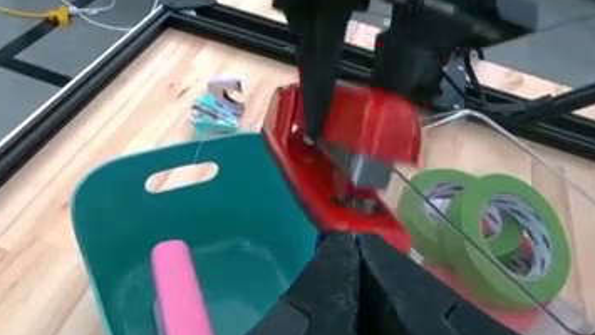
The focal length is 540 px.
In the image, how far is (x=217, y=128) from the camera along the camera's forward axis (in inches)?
24.28

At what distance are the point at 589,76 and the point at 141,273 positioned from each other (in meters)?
2.895

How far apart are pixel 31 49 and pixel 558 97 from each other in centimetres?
200.7

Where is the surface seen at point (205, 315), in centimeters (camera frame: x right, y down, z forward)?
(-6.3, 10.1, 37.2)

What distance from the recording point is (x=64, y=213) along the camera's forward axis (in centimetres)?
50.7

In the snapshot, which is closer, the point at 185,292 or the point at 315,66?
the point at 315,66

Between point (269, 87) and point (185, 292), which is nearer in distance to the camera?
point (185, 292)

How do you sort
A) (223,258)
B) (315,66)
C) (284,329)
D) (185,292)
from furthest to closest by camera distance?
(223,258) > (185,292) > (315,66) > (284,329)

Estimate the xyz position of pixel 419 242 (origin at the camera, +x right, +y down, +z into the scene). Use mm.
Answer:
(114, 69, 503)

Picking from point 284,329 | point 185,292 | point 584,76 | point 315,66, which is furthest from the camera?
point 584,76

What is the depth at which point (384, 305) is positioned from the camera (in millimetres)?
78

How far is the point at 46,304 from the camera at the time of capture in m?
0.438

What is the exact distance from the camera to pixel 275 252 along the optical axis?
1.624 ft

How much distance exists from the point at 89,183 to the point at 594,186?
60.4 centimetres

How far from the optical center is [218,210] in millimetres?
477

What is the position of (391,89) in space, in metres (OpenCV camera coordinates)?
(0.050, -0.042, 0.289)

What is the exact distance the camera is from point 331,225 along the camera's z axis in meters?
0.245

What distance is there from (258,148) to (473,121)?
39.6 centimetres

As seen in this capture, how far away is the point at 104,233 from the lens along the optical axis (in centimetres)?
41.7

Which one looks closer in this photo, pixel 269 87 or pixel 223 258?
pixel 223 258

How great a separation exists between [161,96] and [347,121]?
455 mm

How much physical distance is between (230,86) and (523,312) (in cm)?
41.4

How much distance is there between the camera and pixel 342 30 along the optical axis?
267mm
